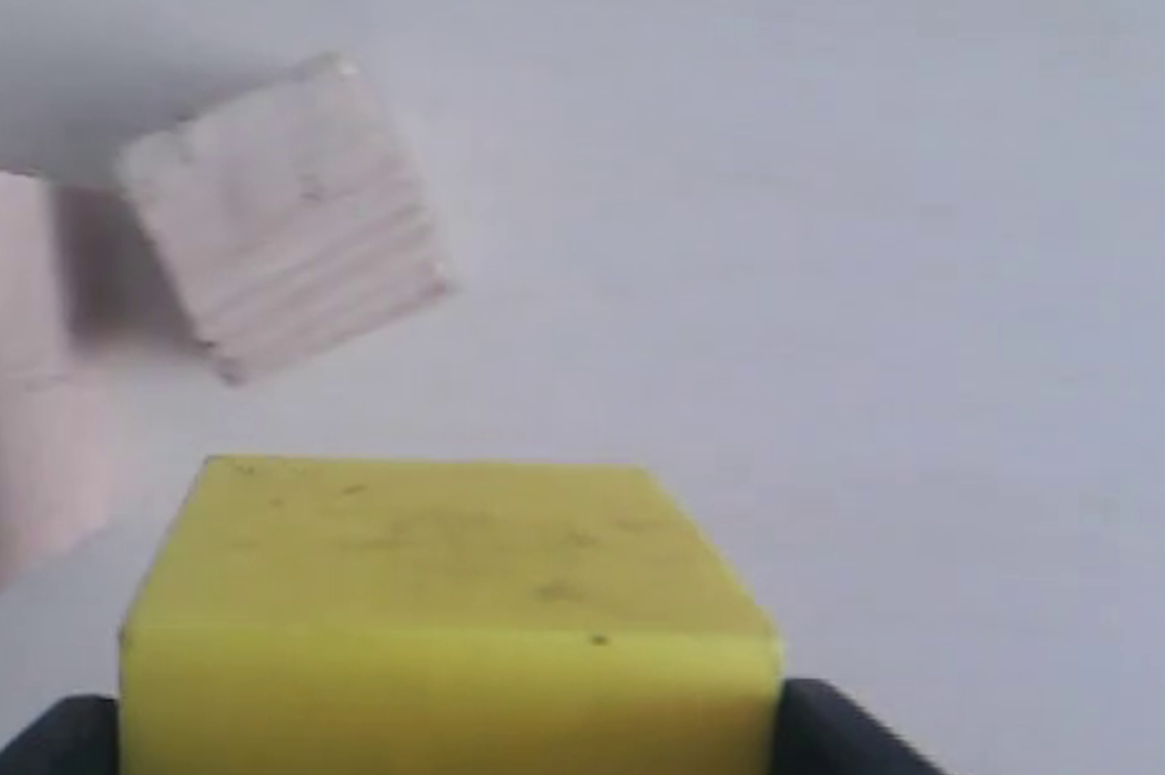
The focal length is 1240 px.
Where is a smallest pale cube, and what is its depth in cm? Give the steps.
Pixel: (282, 206)
Endpoints: (234, 100), (343, 340)
Apparent size = sqrt((343 - 234)^2 + (340 - 100)^2) = 264 px
Real size: about 4.9 cm
Distance = focal length * real size / apparent size = 1240 * 4.9 / 264 = 23.0 cm
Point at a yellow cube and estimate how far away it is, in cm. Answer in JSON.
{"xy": [449, 705], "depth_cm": 10.4}
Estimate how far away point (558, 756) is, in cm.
10.5
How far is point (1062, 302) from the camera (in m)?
0.274
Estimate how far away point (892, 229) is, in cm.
27.4
